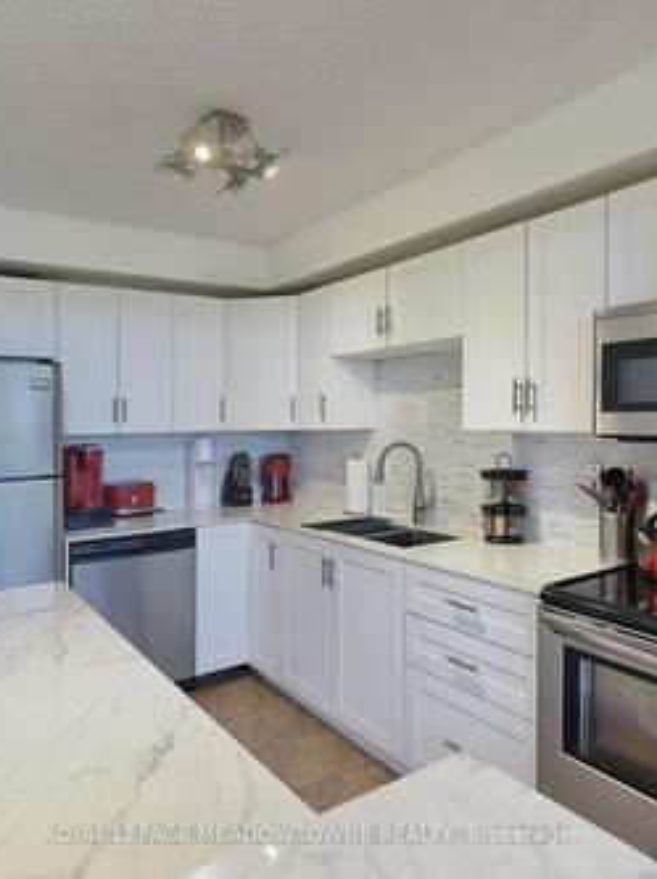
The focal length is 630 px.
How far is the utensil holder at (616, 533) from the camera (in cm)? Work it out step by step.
Edge pixels: (613, 511), (613, 564)
Physical size ≈ 18.0 cm
Apparent size = 564 - 511 = 53 px
Distance = focal length · physical size / apparent size = 630 · 18.0 / 53 = 214.0 cm
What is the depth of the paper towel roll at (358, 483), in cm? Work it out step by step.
Edge pixels: (357, 457), (357, 514)
Physical size ≈ 30.2 cm
Apparent size = 514 - 457 = 57 px
Distance = focal length · physical size / apparent size = 630 · 30.2 / 57 = 333.8 cm
